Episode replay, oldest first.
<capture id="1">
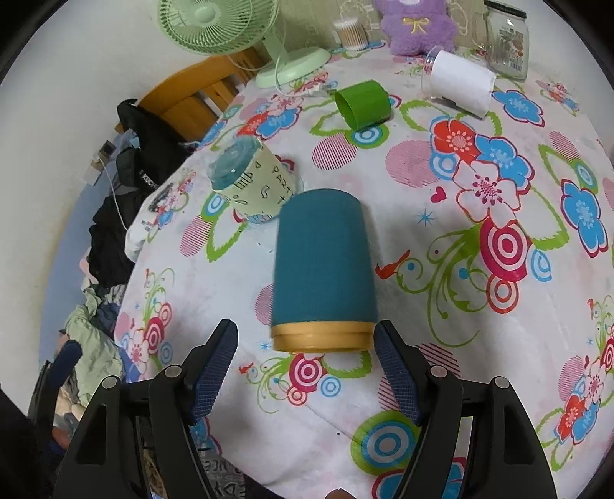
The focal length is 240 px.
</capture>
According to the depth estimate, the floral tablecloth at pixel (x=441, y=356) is 13.4 centimetres from the camera.
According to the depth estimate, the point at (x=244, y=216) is 23.1 centimetres from the camera.
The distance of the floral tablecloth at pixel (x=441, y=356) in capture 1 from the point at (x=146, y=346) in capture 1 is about 33.6 centimetres.
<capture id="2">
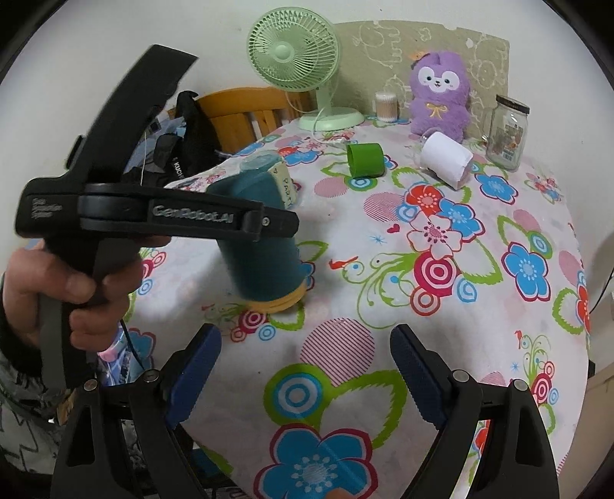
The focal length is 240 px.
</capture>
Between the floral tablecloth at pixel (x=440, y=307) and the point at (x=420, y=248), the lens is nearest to the floral tablecloth at pixel (x=440, y=307).
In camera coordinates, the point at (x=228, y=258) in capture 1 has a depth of 24.3 centimetres.
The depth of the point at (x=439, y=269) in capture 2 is 21.1 centimetres.
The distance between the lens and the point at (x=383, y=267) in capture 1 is 17.5 centimetres.
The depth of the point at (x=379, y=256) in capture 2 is 23.7 centimetres.
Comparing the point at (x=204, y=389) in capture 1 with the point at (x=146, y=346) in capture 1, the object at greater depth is the point at (x=146, y=346) in capture 1.
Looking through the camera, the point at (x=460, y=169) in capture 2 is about 25.1 centimetres away.
